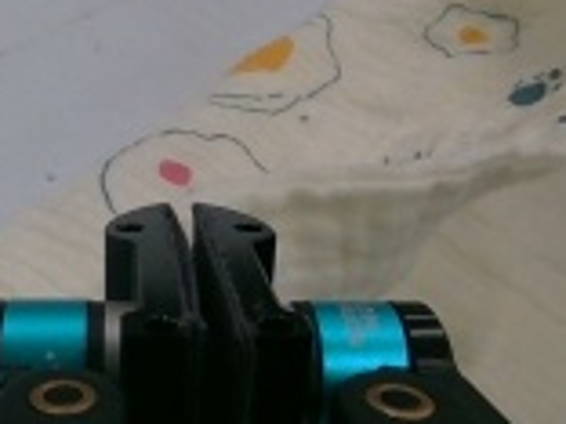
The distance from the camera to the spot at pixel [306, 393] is 8 centimeters.
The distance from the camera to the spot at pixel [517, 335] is 24 centimeters.
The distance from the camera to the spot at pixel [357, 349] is 8 centimeters.
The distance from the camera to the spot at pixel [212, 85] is 26 centimeters.
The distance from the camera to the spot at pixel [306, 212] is 18 centimeters.
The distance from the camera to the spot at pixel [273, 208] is 17 centimeters.
